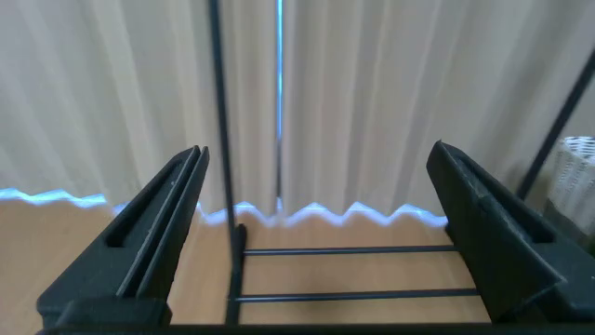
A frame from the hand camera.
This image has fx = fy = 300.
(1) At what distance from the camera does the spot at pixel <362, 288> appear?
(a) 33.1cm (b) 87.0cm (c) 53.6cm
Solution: b
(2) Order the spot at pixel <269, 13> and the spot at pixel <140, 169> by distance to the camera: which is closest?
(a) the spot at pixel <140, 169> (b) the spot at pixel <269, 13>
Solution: b
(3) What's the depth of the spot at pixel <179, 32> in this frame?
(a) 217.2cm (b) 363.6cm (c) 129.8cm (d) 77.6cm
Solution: d
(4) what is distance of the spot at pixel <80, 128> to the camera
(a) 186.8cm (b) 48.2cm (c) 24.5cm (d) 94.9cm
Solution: d
